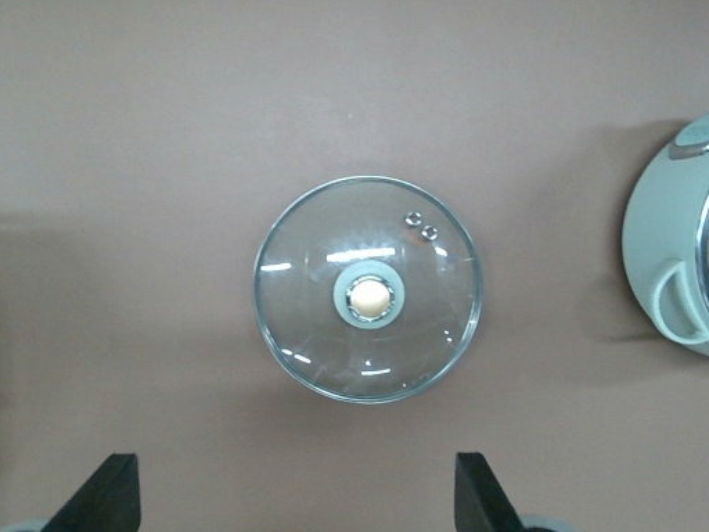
Measured from the camera, the lid at pixel (367, 290) is 504 mm away.
Along the camera's viewing axis, the spot at pixel (367, 147) is 548 mm out.
In this image, the depth of the spot at pixel (157, 214) is roughly 549 mm.
The spot at pixel (542, 468) has a depth from the camera of 587 mm.
